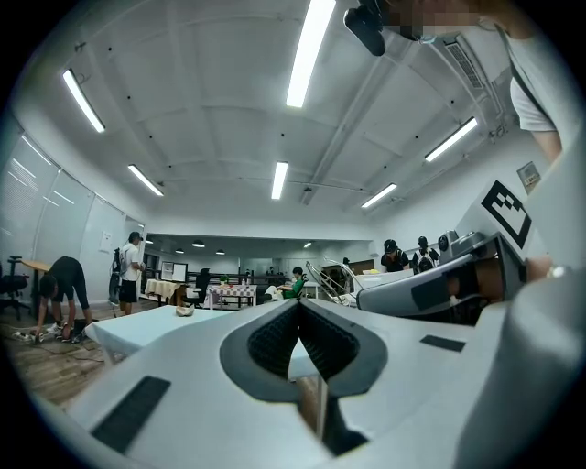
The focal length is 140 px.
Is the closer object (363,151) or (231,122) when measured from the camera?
(231,122)

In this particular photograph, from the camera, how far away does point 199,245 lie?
492.7 cm

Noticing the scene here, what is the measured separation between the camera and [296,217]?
14.526ft

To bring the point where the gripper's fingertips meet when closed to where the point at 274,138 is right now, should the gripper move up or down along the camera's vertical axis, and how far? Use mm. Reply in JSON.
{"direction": "up", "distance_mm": 1956}

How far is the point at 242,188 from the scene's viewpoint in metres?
4.045

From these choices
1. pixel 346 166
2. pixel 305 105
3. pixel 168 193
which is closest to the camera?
pixel 305 105

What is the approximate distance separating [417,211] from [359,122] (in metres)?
3.131

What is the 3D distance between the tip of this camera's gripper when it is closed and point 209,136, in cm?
347.8

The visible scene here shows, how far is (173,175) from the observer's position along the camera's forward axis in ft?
10.301

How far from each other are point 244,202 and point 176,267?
265.5 cm

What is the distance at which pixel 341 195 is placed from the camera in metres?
4.298

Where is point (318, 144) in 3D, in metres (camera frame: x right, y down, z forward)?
(0.495, -1.843, 2.599)

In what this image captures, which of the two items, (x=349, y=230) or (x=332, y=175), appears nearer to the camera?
(x=332, y=175)

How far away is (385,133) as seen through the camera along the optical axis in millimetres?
2014

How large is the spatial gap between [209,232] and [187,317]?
11.491ft

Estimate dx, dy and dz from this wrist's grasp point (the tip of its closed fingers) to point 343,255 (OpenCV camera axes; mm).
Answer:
(2108, 952, 5591)

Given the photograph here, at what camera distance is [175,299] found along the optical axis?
8.777ft

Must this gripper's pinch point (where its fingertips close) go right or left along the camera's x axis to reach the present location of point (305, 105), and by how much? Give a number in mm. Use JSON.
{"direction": "right", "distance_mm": 167}

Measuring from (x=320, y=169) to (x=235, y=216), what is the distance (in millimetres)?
2767

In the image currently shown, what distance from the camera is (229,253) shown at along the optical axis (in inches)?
210.06

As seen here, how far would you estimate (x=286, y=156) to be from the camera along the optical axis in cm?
292.7

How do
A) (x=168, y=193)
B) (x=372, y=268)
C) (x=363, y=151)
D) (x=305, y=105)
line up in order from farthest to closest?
(x=372, y=268), (x=168, y=193), (x=363, y=151), (x=305, y=105)

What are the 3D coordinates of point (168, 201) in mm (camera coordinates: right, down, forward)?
(-4182, -994, 3606)

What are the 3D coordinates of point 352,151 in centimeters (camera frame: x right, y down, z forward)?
(123.3, -172.4, 259.7)

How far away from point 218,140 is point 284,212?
2.710 m

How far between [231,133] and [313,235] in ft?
11.536

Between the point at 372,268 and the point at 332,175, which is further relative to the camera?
the point at 372,268
